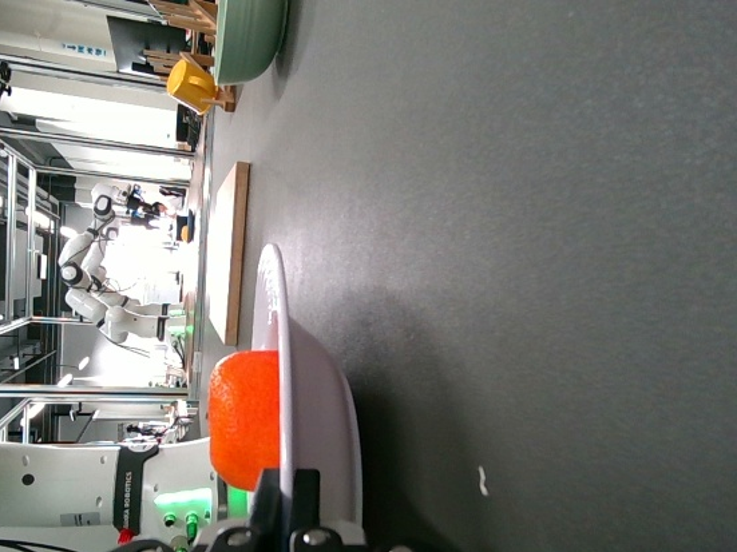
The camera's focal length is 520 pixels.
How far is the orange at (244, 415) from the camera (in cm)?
21.4
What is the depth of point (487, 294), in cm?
14.7
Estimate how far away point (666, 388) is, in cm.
9.3
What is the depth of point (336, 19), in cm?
30.8
